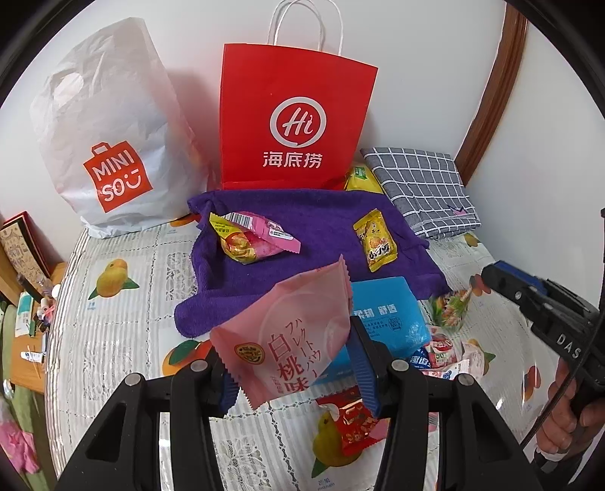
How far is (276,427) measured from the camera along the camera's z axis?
18.2 centimetres

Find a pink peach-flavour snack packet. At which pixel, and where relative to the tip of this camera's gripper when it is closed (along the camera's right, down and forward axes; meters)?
(287,336), offset (-0.003, -0.007, -0.046)

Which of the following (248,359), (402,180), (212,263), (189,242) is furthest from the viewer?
(402,180)

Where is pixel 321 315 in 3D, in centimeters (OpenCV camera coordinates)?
(1.0, 2.2, 9.4)

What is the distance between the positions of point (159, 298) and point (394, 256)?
0.349 m

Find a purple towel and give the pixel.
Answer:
(303, 227)

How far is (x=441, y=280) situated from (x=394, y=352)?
0.173m

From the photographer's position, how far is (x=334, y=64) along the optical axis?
231 mm

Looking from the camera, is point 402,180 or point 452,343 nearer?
point 452,343

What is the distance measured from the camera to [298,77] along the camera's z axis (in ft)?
0.785

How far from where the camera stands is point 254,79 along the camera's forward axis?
8.97 inches

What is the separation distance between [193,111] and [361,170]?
0.348m

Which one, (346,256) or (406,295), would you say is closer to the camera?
(406,295)

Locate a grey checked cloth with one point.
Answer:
(420, 189)

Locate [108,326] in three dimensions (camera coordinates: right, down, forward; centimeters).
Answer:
(-23.1, 7.9, 20.7)

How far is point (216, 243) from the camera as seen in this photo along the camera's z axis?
28.8 cm

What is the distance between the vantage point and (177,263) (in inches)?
11.26

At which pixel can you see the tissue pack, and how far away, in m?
[386, 317], 0.214 m

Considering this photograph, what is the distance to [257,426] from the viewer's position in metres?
0.180

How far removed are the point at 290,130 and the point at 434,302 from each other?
1.089 ft

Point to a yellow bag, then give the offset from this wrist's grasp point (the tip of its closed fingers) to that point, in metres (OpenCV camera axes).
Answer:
(361, 178), offset (0.128, -0.204, 0.303)

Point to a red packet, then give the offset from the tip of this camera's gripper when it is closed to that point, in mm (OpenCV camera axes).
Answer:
(352, 416), offset (51, 110, 49)

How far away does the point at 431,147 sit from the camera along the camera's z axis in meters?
0.507
